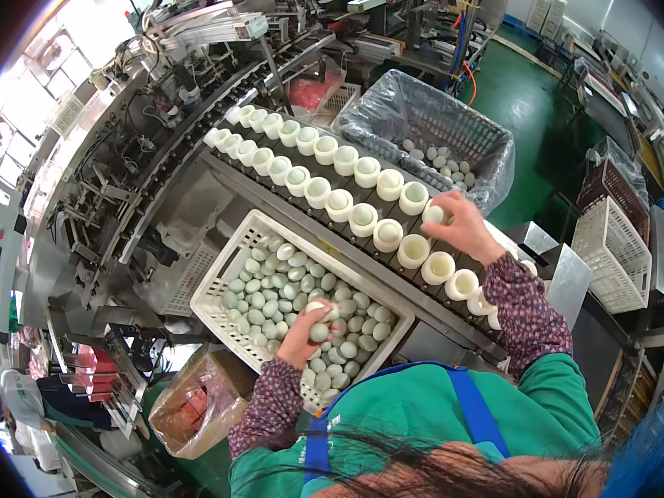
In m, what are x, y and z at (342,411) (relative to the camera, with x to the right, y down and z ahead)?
(0.010, 0.213, 0.286)

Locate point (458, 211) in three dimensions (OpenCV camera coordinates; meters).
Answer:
(0.207, -0.065, 0.380)

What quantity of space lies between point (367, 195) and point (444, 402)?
0.476 meters

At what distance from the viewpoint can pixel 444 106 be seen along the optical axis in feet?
2.091

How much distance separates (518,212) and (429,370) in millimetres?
1948

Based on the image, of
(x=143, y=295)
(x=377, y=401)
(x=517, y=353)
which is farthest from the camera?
(x=143, y=295)

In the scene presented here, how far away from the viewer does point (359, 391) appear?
31.1cm

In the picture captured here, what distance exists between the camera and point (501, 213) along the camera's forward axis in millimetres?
1710

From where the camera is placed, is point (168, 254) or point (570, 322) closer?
point (570, 322)

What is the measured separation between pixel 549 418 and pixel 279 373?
429 millimetres

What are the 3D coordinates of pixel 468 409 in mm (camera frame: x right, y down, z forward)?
(154, 182, 216)

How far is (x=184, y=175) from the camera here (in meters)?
1.075

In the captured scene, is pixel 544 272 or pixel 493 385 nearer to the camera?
pixel 493 385

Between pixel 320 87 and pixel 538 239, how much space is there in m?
1.383

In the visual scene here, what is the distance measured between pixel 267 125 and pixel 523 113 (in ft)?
8.806

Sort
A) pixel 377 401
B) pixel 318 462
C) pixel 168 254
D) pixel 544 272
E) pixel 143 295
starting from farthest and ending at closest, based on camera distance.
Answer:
1. pixel 143 295
2. pixel 168 254
3. pixel 544 272
4. pixel 377 401
5. pixel 318 462

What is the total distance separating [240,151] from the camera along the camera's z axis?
625 millimetres

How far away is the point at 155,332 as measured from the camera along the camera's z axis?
0.860 meters

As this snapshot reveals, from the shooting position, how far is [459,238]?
1.213 ft

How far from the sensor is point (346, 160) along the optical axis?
572 mm

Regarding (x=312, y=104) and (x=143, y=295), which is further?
(x=312, y=104)

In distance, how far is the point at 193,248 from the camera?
0.990m

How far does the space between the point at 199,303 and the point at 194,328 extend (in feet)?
3.146
